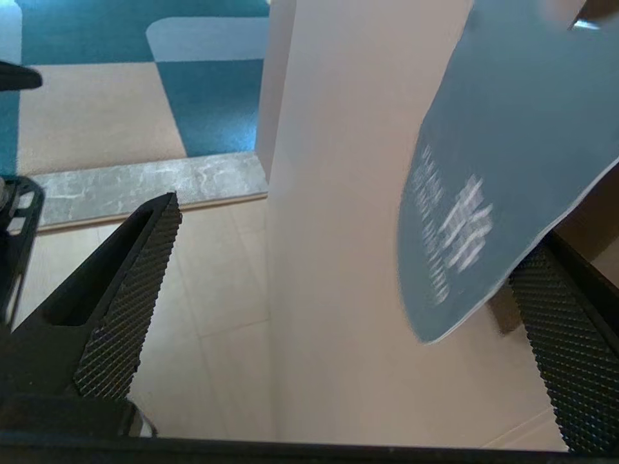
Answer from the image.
Q: Is the sign seen at (530, 128) farther from the camera than the spot at pixel (205, 341), or is it the other way around?
A. the sign seen at (530, 128)
B. the spot at pixel (205, 341)
A: B.
Q: Depth reading at the spot at pixel (199, 232)?
A. 33.7 in
B. 21.8 in
C. 80.5 in
D. 52.0 in
A: D.
Q: Does the camera see the spot at pixel (15, 38) from a shorter distance than the spot at pixel (274, 264)?
A. No
B. Yes
A: A.
Q: How distant is the spot at pixel (274, 264) from the sign seen at (530, 128)?
A. 57.2 in
B. 38.3 in
A: B.
Q: What's farther from the viewpoint: the spot at pixel (521, 168) or the spot at pixel (171, 328)?
A. the spot at pixel (521, 168)
B. the spot at pixel (171, 328)
A: B.
